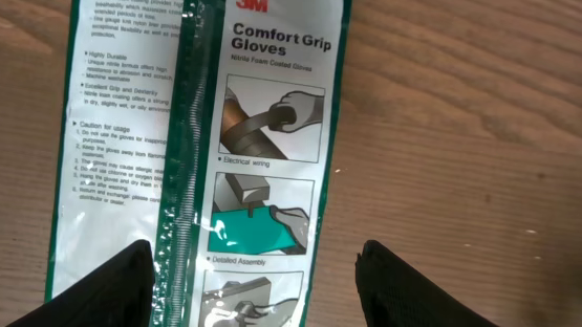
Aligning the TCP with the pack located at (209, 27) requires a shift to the left.
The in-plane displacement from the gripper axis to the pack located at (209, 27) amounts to 0.022 m left and 0.048 m up.
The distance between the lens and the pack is 0.163 m.
